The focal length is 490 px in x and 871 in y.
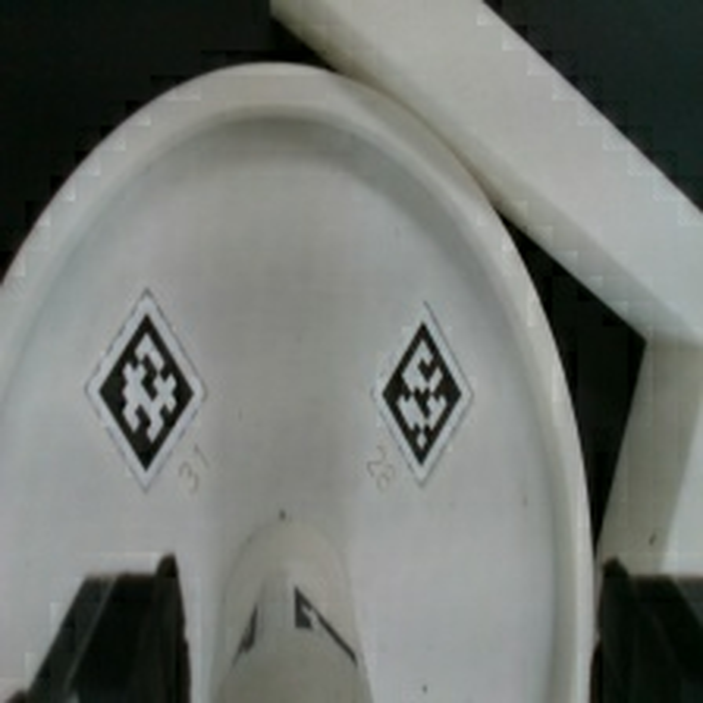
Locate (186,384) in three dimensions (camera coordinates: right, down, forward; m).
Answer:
(-0.053, 0.007, 0.155)

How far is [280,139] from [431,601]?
0.10 meters

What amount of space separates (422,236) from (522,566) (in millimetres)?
74

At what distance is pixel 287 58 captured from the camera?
16.0 centimetres

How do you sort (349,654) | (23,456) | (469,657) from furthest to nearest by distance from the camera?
1. (469,657)
2. (23,456)
3. (349,654)

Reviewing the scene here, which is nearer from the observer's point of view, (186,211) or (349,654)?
(349,654)

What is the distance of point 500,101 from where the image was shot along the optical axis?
14.2 centimetres

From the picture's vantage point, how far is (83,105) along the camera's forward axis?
0.500 feet

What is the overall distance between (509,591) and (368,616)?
5.0 centimetres

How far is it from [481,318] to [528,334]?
1.5 cm

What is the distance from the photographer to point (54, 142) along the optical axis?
0.15 metres

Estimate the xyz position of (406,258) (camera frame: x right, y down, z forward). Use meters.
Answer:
(0.017, -0.016, 0.164)

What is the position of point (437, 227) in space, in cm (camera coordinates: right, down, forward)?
(2.7, -2.2, 16.2)

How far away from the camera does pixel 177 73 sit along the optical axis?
0.16 metres

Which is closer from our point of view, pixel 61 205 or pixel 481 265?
pixel 61 205

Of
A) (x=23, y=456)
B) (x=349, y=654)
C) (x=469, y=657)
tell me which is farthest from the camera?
(x=469, y=657)

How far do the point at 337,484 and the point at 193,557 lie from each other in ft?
0.15

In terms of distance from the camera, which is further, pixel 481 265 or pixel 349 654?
pixel 481 265

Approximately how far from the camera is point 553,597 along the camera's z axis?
17.4 cm

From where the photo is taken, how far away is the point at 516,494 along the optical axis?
172 millimetres

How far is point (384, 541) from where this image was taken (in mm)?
166

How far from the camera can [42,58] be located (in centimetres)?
15.0

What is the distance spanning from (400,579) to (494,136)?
0.09 metres
